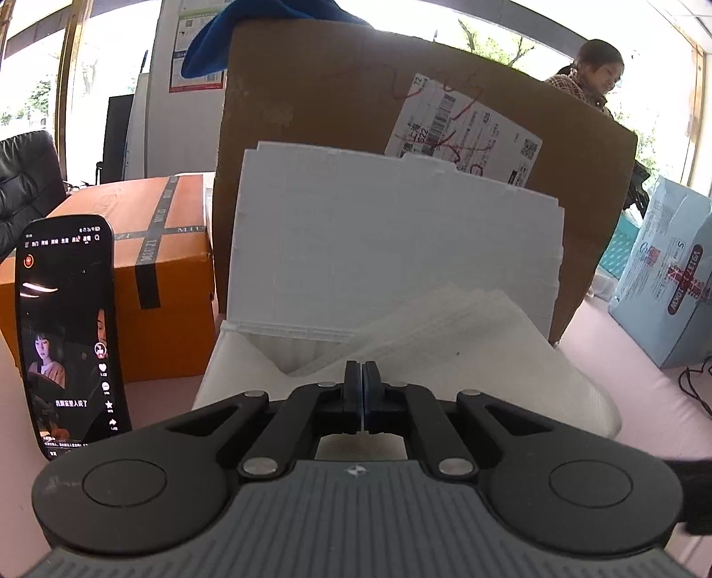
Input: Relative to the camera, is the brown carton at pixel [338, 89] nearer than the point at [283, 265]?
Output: no
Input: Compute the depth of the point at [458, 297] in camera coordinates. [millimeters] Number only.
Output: 188
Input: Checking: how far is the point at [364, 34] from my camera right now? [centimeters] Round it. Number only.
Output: 20
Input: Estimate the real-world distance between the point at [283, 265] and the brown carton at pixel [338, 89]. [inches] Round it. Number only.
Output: 6
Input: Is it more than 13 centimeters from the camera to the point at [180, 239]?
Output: yes
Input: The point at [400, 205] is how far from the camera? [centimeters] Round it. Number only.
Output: 18
